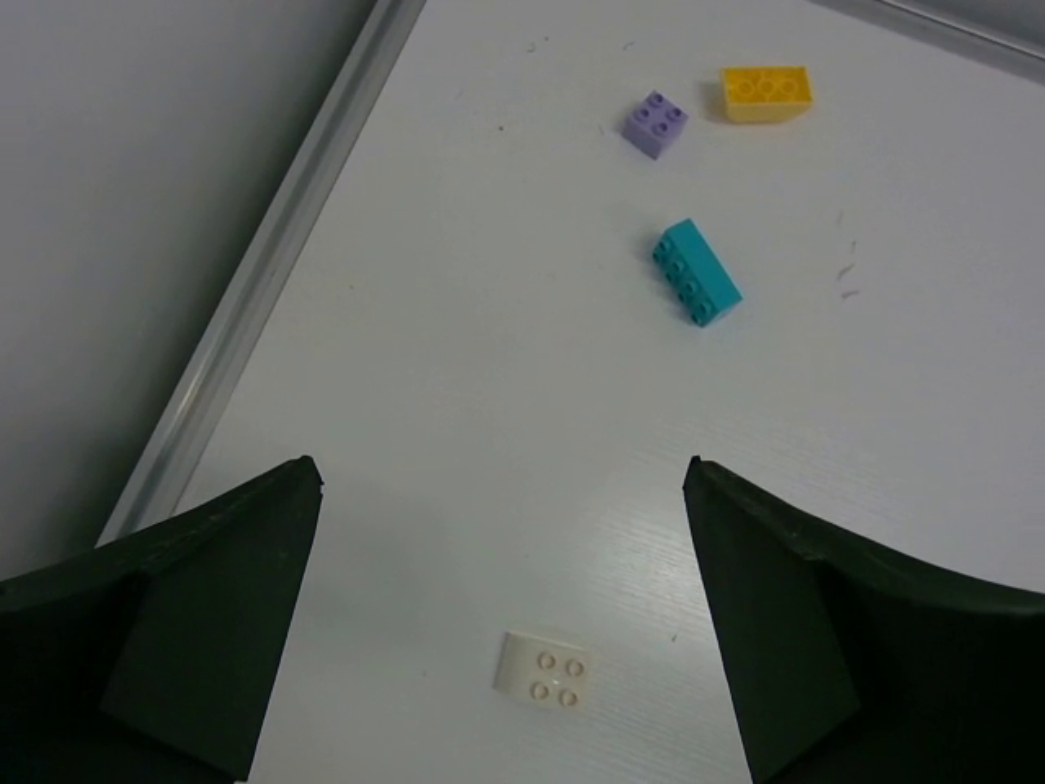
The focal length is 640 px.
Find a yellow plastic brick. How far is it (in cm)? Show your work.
Pixel: (760, 93)
Edges: (725, 94), (812, 94)
Size in pixels = 812 − 725 = 87 px
Actual size ≈ 6.3 cm
Distance = focal length × actual size / size in pixels = 640 × 6.3 / 87 = 46.3 cm
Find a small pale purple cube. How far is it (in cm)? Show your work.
Pixel: (655, 123)
Edges: (637, 108), (672, 141)
Size in pixels = √((672 − 637)² + (141 − 108)²) = 48 px
Actual size ≈ 3.4 cm
Distance = focal length × actual size / size in pixels = 640 × 3.4 / 48 = 45.3 cm
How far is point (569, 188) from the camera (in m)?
0.443
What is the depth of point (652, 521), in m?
0.393
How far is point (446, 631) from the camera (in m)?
0.369
